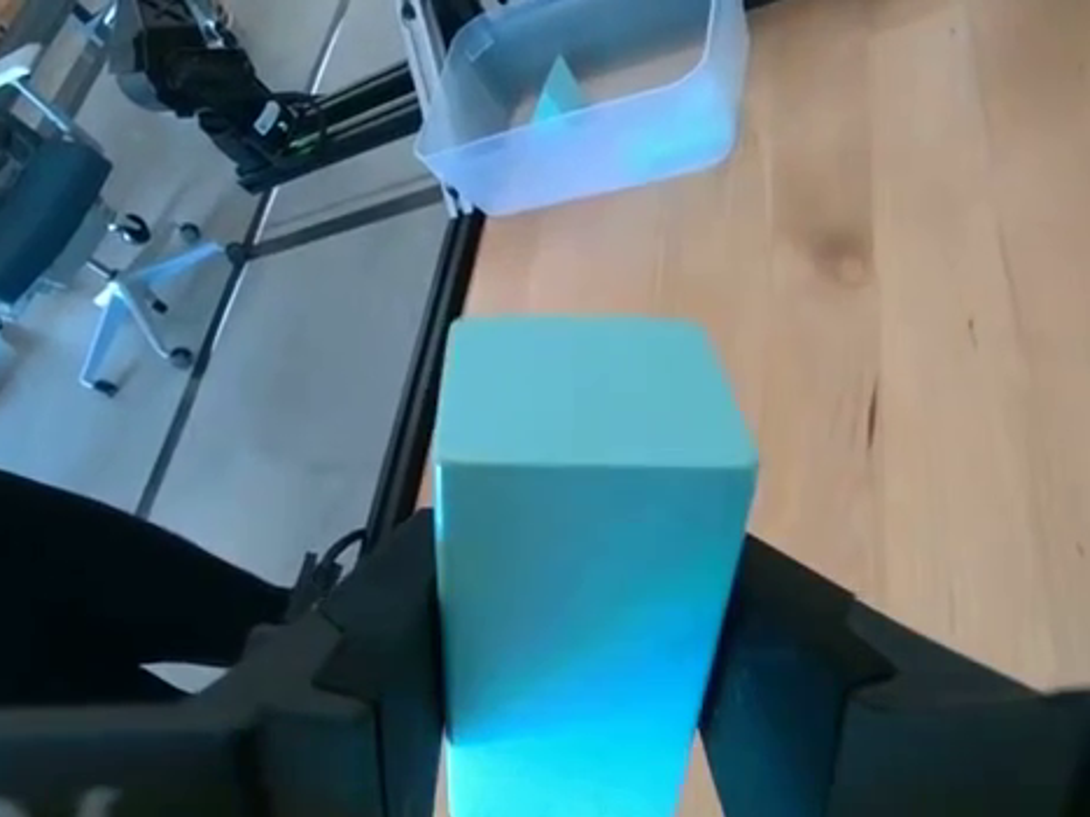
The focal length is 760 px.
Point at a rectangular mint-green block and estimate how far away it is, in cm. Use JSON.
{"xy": [594, 440], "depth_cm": 7.0}
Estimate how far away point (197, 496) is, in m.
1.946
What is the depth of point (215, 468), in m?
1.961
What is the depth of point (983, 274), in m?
0.309
